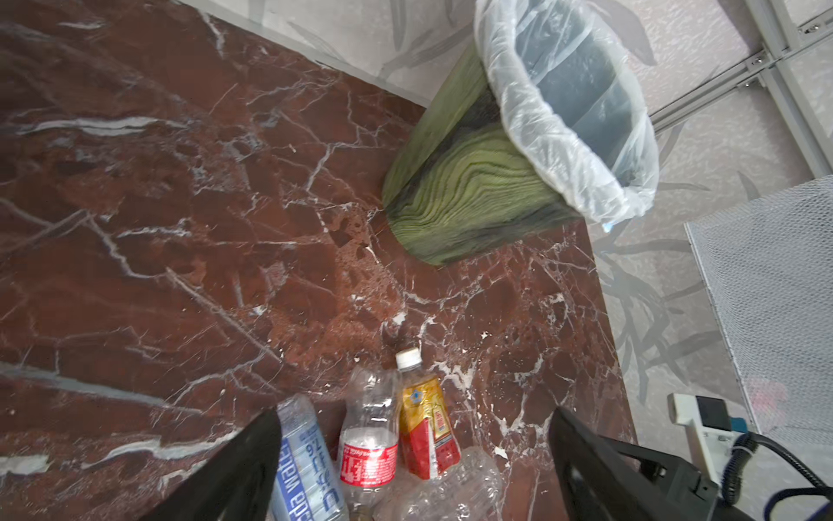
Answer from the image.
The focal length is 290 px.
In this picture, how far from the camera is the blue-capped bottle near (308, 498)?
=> 25.1 centimetres
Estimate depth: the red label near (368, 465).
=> 28.2 centimetres
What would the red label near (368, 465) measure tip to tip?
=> 5.4 centimetres
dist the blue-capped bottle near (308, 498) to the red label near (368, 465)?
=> 5.7 centimetres
